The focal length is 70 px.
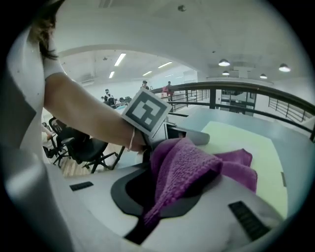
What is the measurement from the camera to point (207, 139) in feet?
0.506

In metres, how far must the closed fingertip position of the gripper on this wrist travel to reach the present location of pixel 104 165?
1.188

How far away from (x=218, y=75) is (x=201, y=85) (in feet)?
18.868

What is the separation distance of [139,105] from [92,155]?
97.2cm

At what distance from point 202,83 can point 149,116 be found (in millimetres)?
852

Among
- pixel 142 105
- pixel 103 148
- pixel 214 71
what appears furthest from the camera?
pixel 214 71

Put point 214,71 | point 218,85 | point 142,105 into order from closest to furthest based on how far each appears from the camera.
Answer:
point 142,105
point 218,85
point 214,71

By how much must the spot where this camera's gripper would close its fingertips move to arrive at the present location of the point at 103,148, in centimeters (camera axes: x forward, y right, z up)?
(70.0, -67.0, -25.7)

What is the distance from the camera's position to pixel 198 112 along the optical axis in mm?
579

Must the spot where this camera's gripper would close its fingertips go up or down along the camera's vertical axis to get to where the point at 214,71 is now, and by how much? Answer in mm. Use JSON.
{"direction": "up", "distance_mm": 3748}

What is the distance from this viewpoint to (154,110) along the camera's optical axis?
4.82 inches

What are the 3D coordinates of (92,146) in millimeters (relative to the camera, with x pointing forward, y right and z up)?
(799, -873, -303)

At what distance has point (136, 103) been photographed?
0.395ft

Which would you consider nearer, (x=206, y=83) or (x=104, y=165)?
(x=206, y=83)

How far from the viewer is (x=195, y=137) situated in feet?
0.484

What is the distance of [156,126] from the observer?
0.123 meters

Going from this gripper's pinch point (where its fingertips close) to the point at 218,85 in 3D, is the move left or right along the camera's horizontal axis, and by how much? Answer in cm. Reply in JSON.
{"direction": "right", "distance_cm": 60.6}

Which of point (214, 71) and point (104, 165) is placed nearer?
point (104, 165)

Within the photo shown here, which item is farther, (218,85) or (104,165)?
(104,165)

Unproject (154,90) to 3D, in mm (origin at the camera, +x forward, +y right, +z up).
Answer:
(1255, -44, 602)

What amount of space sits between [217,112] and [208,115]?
0.406ft

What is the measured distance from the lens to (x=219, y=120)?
0.405 m

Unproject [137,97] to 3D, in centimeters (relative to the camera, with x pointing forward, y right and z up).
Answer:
(12.0, -3.3, 4.6)

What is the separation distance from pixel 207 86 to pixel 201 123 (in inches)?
20.53

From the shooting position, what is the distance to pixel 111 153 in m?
1.189

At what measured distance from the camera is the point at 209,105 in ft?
2.264

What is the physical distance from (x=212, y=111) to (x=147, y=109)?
68.5cm
